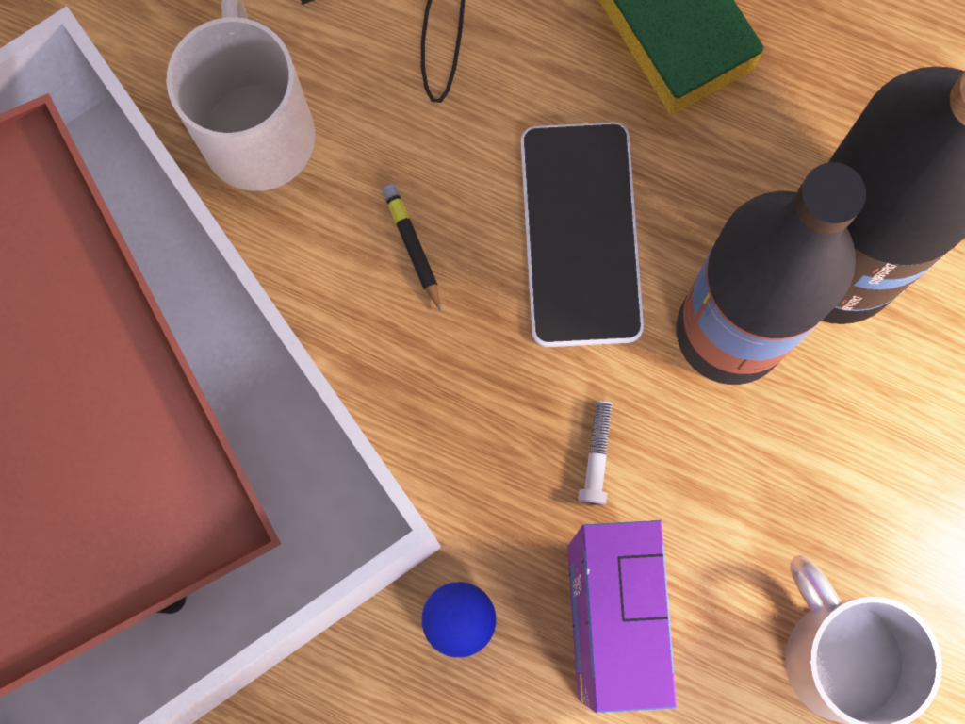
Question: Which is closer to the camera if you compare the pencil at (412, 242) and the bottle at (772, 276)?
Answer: The bottle.

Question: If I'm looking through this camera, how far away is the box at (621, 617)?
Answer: ~75.9 cm.

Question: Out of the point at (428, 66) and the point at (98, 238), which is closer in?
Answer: The point at (98, 238).

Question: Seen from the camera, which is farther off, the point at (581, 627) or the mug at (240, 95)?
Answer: The mug at (240, 95).

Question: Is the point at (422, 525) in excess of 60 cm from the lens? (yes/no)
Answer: Yes.

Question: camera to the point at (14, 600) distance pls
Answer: ~84.9 cm.

